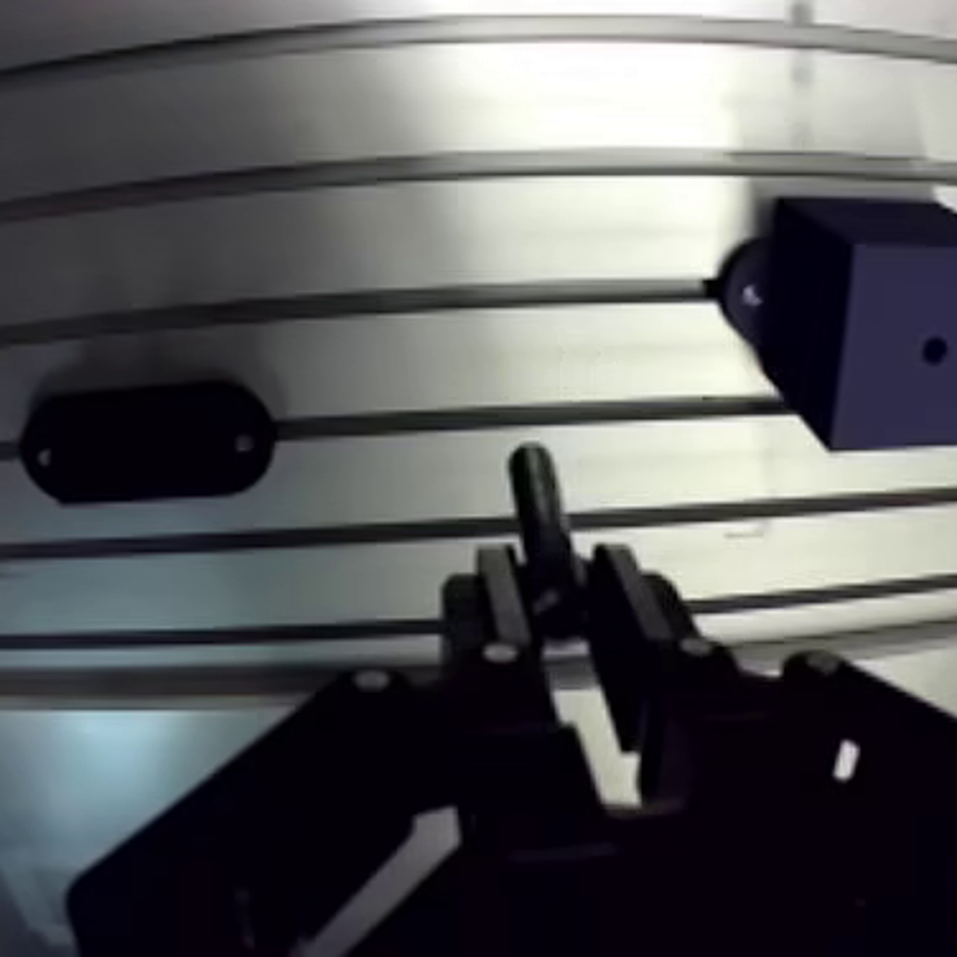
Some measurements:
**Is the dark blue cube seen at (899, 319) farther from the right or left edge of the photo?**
left

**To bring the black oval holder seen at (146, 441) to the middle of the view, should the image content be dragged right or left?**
right

